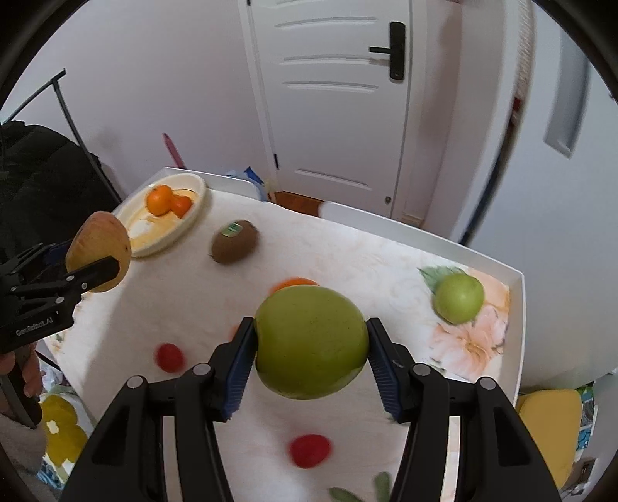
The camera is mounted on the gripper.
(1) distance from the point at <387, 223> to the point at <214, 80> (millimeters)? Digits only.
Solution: 1080
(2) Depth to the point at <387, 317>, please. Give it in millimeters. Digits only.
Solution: 222
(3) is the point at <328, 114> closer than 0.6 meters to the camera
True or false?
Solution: false
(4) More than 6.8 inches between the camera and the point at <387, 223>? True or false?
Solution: true
